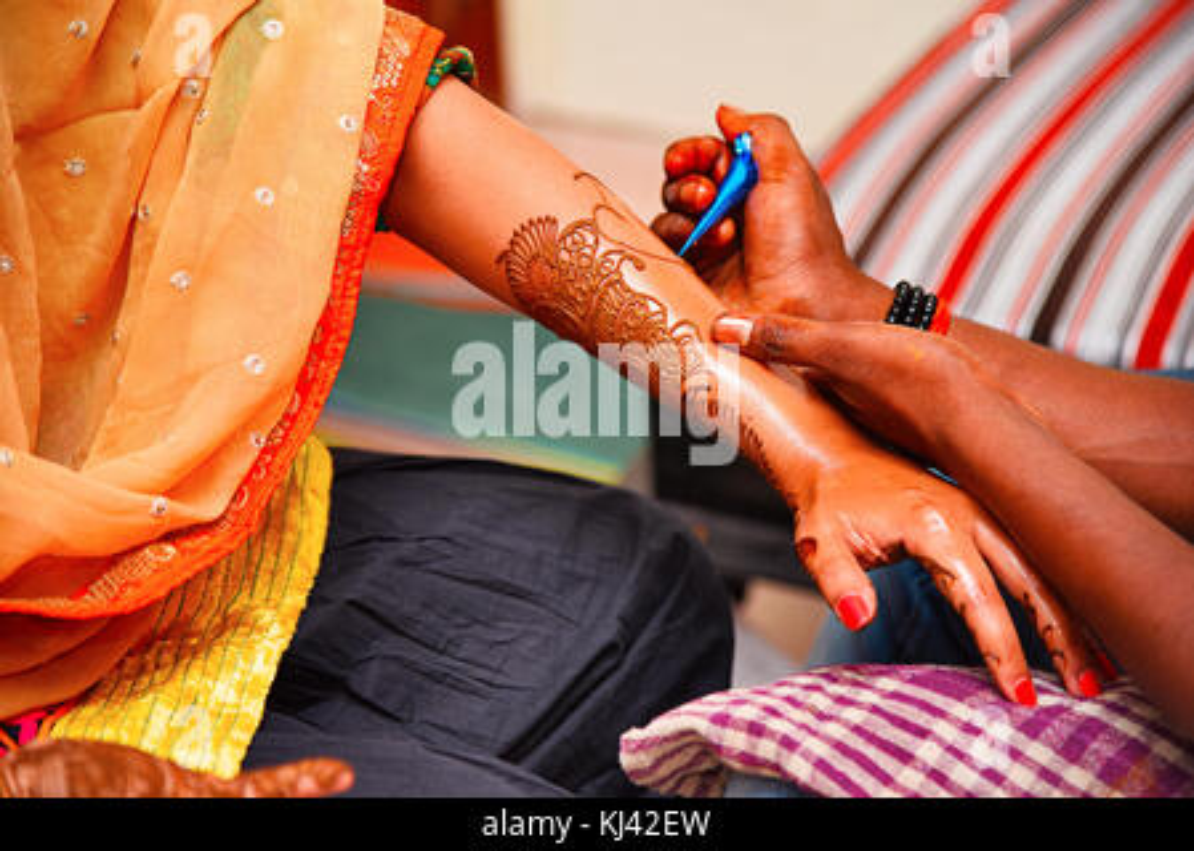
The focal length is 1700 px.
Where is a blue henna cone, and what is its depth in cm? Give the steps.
Pixel: (729, 190)
Endpoints: (682, 256), (748, 134)
Apparent size = sqrt((748 - 682)^2 + (256 - 134)^2) = 139 px
Real size ≈ 7.0 cm
Distance from the camera = focal length * real size / apparent size = 1700 * 7.0 / 139 = 85.6 cm
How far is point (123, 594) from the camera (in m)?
0.682
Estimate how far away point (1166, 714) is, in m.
0.632
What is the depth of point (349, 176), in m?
0.723
